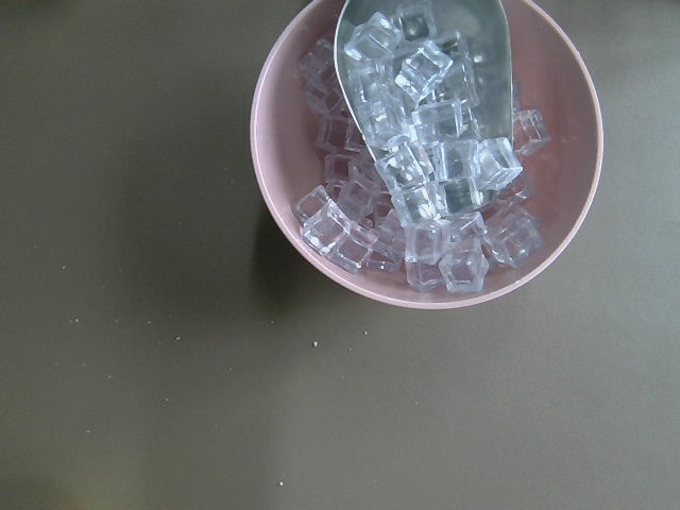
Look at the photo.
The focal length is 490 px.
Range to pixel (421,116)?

27.9 cm.

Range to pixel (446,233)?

28.9 cm.

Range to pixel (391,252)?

31.0 cm.

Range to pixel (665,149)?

38.1 cm.

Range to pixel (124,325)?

35.2 cm.

